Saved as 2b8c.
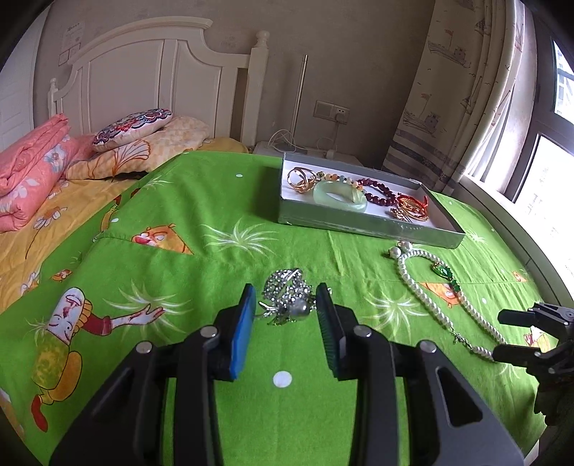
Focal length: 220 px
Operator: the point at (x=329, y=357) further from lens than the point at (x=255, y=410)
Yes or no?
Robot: no
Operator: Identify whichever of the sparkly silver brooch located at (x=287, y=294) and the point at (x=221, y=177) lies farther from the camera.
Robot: point at (x=221, y=177)
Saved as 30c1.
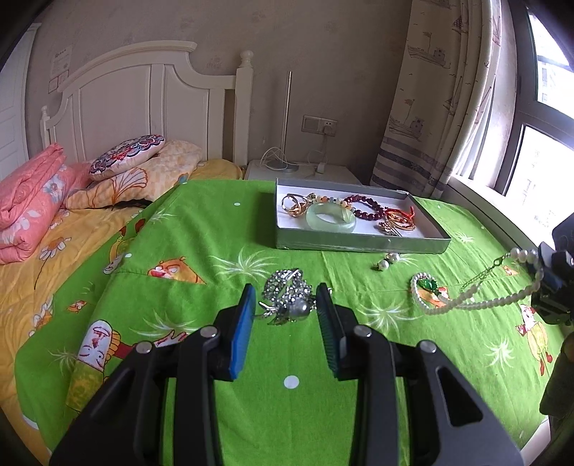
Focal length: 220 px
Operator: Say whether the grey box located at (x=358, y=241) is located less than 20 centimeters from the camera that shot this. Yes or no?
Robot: no
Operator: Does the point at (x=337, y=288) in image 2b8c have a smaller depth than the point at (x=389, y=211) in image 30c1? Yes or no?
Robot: yes
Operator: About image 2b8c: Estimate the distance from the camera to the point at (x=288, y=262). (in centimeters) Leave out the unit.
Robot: 20.7
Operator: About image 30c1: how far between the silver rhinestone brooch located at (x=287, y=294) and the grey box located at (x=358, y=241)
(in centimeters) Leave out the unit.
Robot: 19.1
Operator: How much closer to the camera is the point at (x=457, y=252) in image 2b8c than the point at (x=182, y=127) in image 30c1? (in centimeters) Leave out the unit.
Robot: 62.7
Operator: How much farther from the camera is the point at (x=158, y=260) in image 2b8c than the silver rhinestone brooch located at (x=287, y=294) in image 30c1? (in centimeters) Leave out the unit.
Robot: 6.3
